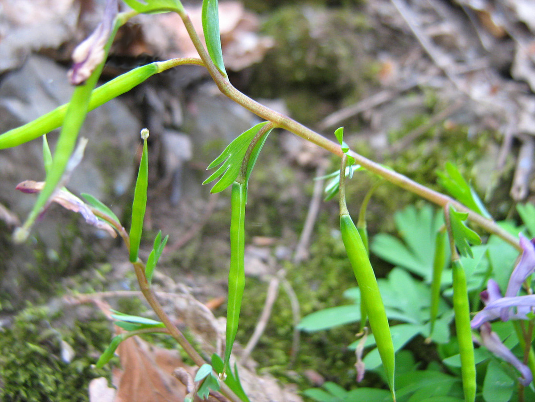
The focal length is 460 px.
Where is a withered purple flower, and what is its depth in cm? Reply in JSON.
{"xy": [68, 203], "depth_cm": 5.2}
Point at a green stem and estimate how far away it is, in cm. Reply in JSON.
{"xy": [335, 145], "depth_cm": 5.8}
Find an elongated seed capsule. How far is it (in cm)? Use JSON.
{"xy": [235, 265], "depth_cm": 5.4}
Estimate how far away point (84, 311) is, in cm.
7.7
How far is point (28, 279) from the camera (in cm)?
7.9
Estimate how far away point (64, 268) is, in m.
0.084
